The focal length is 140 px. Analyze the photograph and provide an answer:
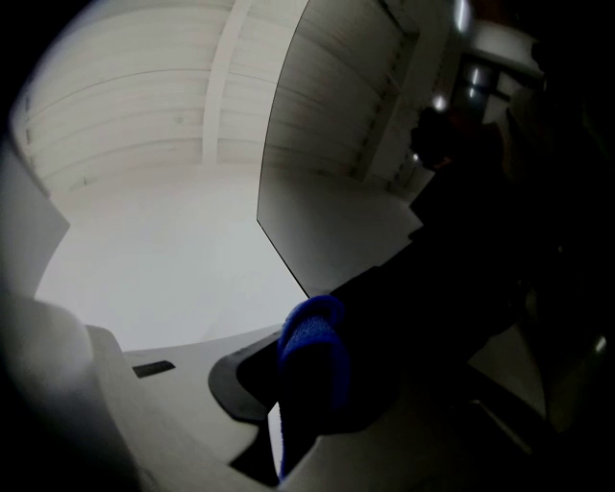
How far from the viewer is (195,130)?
72.1cm

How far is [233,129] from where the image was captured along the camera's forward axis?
34.12 inches

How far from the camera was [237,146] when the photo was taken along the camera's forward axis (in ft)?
3.21

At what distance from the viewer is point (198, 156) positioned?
0.86m

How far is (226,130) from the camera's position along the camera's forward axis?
2.773 ft

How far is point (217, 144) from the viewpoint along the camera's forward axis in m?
0.88
